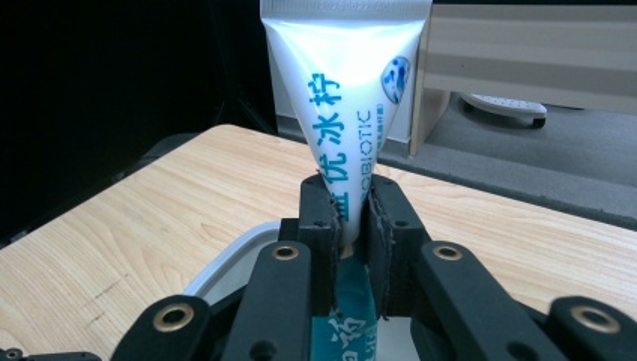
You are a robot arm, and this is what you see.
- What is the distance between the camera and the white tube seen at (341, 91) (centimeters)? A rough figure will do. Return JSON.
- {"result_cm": 8}
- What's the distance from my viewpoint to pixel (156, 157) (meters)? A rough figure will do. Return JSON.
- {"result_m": 1.52}
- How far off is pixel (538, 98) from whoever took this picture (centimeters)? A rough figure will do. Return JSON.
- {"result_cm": 112}
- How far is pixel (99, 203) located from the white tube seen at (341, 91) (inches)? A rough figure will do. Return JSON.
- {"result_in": 16}
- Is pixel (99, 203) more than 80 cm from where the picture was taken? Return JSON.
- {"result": false}
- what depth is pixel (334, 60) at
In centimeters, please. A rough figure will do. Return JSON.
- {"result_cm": 8}
